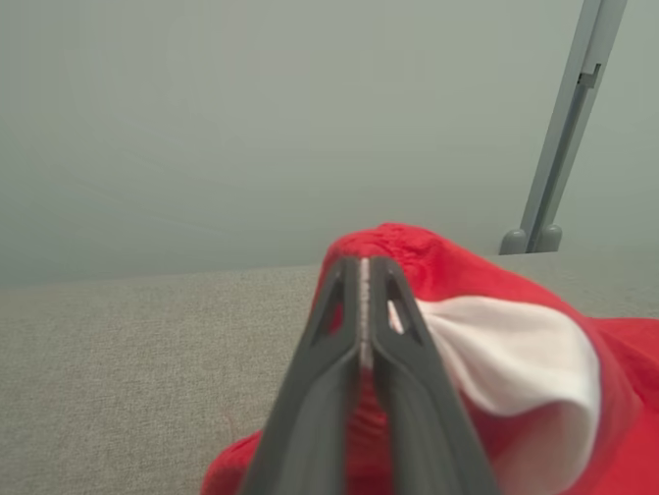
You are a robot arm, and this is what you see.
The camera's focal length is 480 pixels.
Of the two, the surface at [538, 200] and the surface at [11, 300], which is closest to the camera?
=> surface at [11, 300]
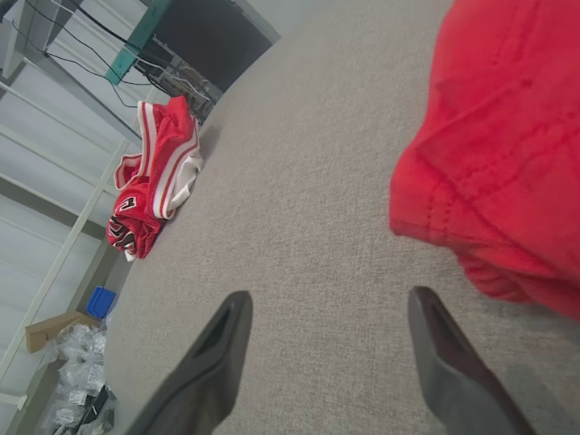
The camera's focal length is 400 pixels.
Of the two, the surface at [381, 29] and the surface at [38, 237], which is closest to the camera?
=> surface at [381, 29]
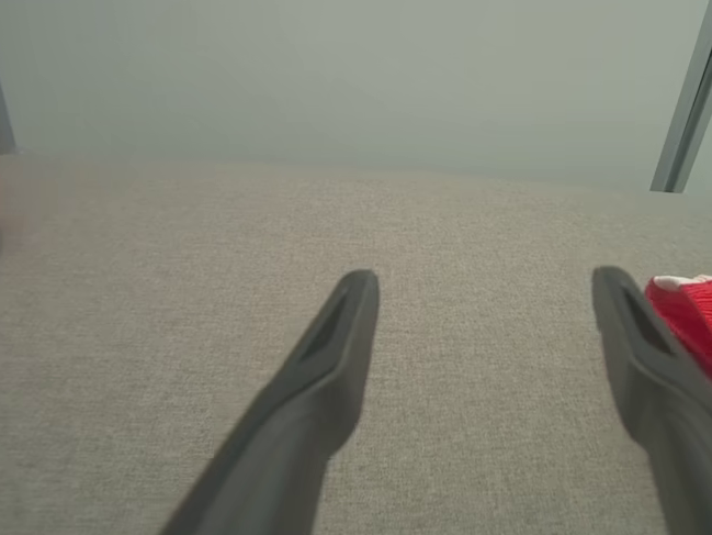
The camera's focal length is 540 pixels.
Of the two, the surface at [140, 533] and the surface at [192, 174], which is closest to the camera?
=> surface at [140, 533]
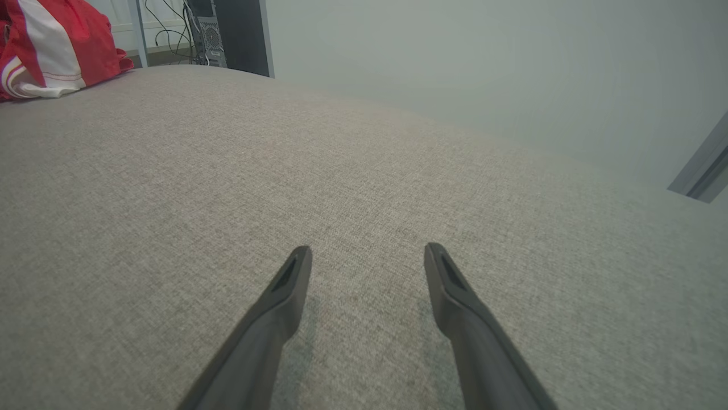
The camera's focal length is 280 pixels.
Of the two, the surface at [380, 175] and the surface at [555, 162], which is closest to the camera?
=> surface at [380, 175]
